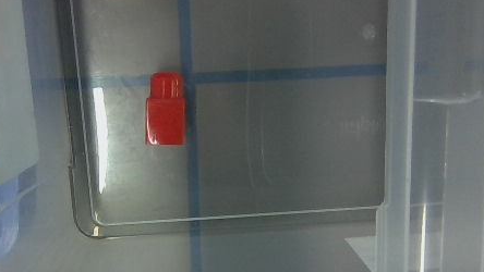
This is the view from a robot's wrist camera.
**Question:** How much length does the red block seen at column 167, row 101 have? Round it. Spell it out.
**Answer:** Six centimetres.

**Question:** Determine the physical width of the red block seen at column 167, row 101. Round it. Spell it out.
**Answer:** Three centimetres.

